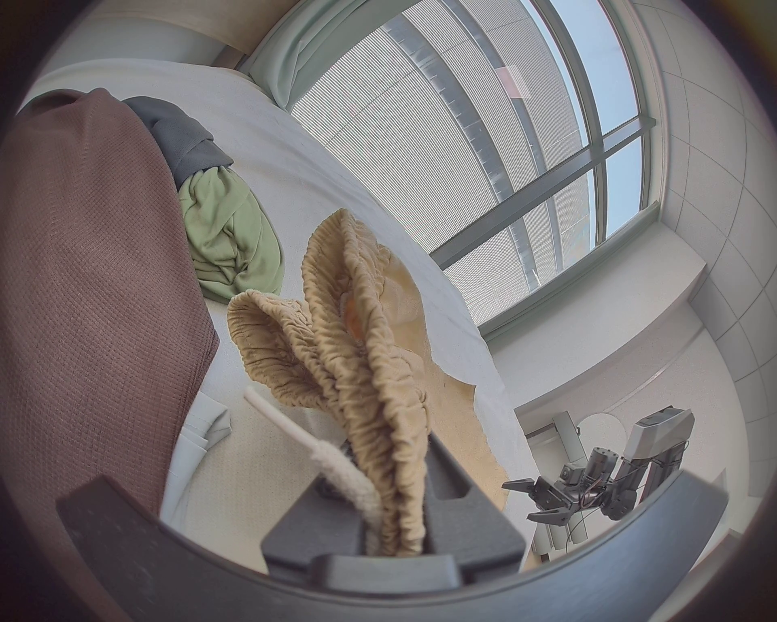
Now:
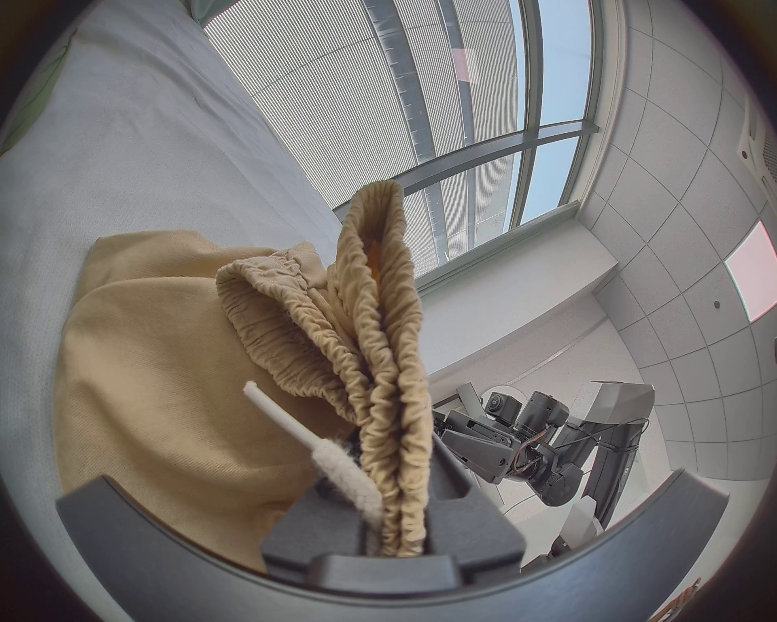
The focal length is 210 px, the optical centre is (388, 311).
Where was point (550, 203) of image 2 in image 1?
[631, 211]
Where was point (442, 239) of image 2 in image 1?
[531, 266]
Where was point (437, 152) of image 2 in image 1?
[515, 186]
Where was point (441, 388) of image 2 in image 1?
[537, 417]
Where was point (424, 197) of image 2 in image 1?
[510, 231]
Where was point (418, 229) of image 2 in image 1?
[508, 261]
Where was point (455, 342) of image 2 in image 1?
[552, 369]
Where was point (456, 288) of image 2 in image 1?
[550, 313]
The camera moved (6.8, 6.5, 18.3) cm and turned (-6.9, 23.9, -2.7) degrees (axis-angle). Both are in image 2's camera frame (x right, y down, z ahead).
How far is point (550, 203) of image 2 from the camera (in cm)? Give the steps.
Same point in image 1: (631, 211)
Lens distortion: too large to triangulate
Estimated depth ≈ 185.9 cm
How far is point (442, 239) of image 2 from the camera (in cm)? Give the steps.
Same point in image 1: (531, 266)
Lens distortion: too large to triangulate
Estimated depth ≈ 182.1 cm
